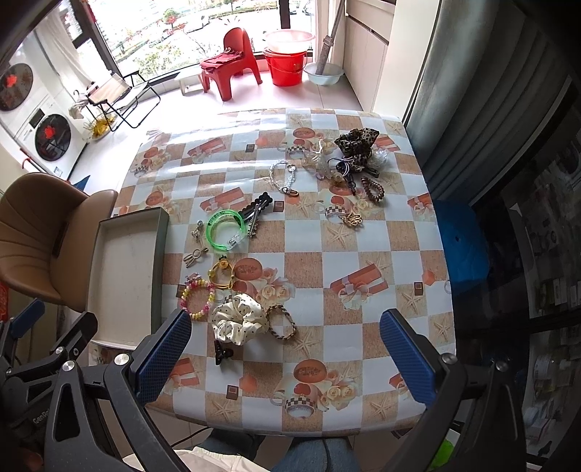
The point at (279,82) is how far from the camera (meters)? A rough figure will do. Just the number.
1.43

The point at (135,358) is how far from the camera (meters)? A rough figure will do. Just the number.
0.07

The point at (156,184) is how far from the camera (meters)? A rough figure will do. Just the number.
0.47

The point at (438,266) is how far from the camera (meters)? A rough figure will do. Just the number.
0.36

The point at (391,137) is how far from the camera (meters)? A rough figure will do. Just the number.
0.48

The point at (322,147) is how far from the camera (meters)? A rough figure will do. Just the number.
0.44

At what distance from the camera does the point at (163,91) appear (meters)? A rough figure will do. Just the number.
1.62

